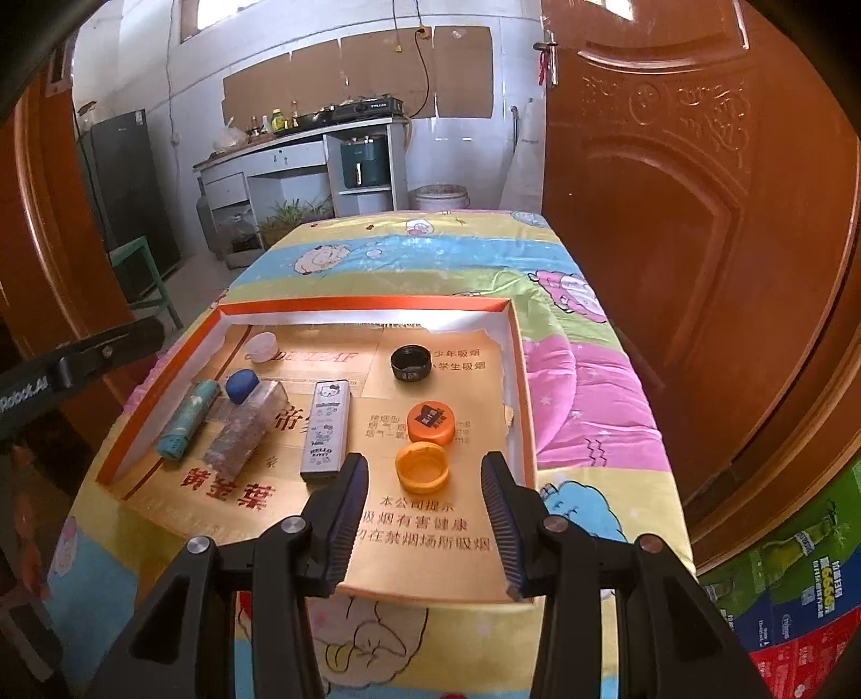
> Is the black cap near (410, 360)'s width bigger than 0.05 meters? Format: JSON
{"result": false}
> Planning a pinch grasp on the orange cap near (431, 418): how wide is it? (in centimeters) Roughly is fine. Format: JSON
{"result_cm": 3}
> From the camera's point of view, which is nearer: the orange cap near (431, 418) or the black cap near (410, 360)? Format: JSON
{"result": "orange cap"}
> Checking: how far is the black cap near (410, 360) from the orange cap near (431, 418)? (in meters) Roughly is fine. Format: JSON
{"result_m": 0.06}
